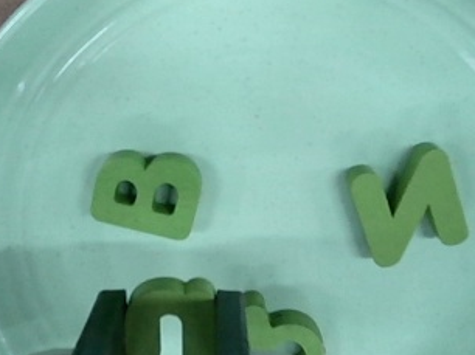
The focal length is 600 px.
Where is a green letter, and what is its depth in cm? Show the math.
Location: (424, 185)
Edges: (361, 219), (456, 187)
Size in pixels = √((456 - 361)² + (219 - 187)²) = 100 px
Physical size ≈ 2.9 cm
Depth = focal length × physical size / size in pixels = 600 × 2.9 / 100 = 17.4 cm
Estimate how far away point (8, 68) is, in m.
0.157
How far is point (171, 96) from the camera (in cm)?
17.6
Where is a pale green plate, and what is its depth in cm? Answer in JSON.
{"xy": [289, 41], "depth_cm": 17.1}
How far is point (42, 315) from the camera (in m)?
0.192
